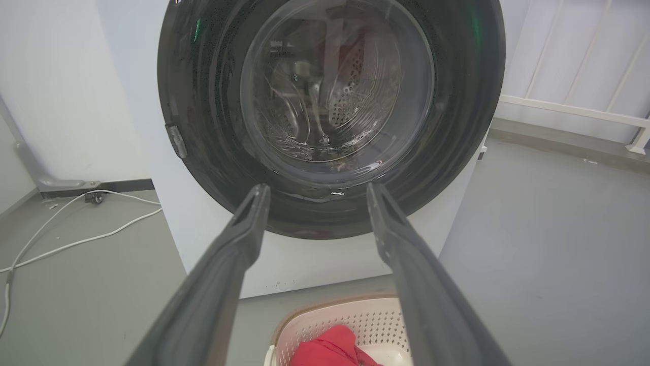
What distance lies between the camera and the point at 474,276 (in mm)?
667

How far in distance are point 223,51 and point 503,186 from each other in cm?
114.3

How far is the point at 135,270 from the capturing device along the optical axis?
0.71 m

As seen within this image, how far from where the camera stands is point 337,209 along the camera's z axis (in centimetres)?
47.9

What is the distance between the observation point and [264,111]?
401mm

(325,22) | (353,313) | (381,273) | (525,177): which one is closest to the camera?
(325,22)

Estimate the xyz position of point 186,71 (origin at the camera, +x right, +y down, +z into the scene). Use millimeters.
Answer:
(-172, -128, 304)

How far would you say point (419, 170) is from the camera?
1.501 feet

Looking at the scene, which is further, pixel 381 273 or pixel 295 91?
pixel 381 273

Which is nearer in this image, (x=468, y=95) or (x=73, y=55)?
(x=468, y=95)

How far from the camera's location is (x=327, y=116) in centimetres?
44.8

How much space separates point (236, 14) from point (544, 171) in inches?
55.07

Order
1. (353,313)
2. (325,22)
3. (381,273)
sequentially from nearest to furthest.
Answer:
(325,22), (353,313), (381,273)

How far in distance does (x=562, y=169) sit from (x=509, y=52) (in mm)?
1115

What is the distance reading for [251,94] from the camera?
0.37 metres

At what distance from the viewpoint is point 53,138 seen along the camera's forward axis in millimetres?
873

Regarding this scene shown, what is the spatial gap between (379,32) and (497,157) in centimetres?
118.9

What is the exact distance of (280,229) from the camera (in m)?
0.47

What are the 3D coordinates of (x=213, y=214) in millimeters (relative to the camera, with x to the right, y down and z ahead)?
(-210, 72, 463)

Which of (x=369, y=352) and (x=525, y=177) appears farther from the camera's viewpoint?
(x=525, y=177)

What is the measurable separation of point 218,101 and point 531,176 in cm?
130.8

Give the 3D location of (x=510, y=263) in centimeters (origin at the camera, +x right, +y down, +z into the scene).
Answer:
(52.7, 25.2, 69.8)

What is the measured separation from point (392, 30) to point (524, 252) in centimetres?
75.8
